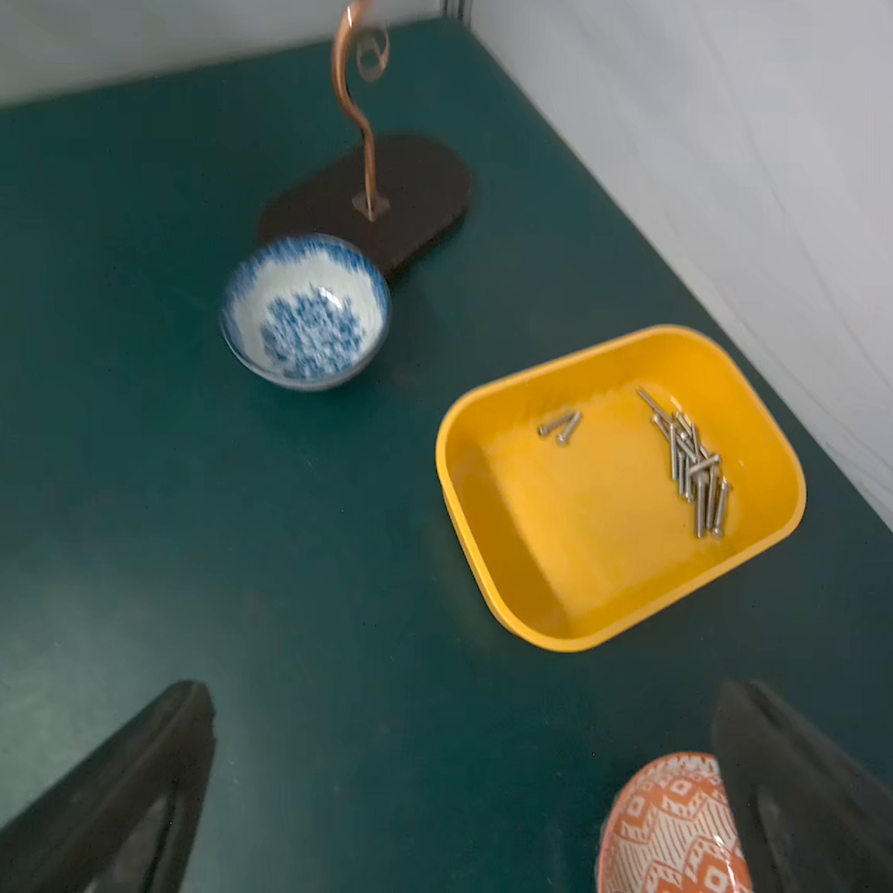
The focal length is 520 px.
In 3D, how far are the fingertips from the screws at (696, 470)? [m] 0.400 metres.
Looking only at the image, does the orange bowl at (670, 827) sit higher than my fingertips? No.
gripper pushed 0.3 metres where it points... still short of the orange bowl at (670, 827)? No.
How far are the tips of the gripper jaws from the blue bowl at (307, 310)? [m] 0.367 metres.
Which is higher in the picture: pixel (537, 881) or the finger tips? The finger tips.
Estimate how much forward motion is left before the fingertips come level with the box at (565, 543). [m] 0.259 metres.
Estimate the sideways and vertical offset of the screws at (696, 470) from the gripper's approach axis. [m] Right 0.202 metres / down 0.143 metres.
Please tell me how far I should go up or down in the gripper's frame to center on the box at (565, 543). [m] Down 0.171 metres.
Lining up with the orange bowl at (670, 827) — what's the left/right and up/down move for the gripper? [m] Right 0.129 metres / down 0.254 metres.
